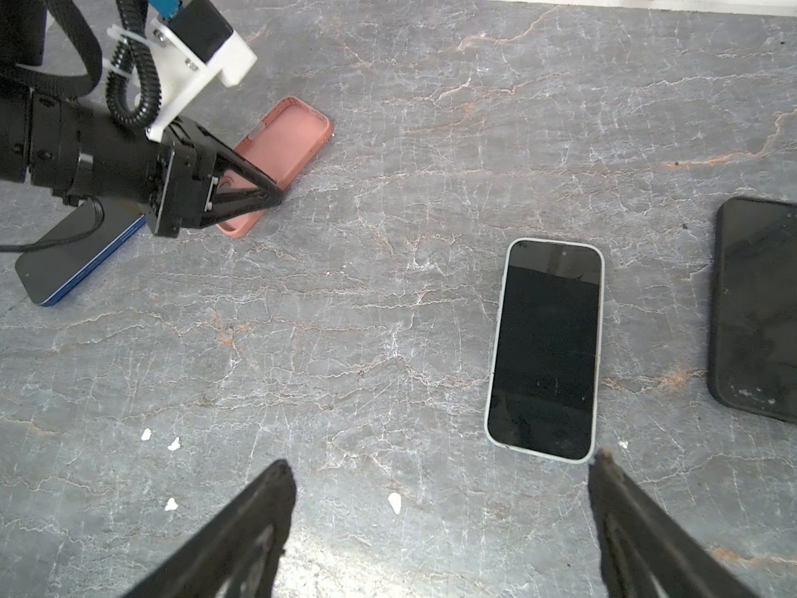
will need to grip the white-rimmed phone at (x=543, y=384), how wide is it roughly 7.4 centimeters
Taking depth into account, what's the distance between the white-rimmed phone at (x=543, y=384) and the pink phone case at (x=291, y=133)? 33.9 centimeters or so.
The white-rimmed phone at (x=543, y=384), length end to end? 14.9 centimeters end to end.
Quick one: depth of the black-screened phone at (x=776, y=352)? Estimated at 22.9 centimeters.
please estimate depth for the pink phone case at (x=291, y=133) 36.0 centimeters from the camera.
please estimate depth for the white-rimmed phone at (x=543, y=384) The white-rimmed phone at (x=543, y=384) sits about 24.3 centimeters away.
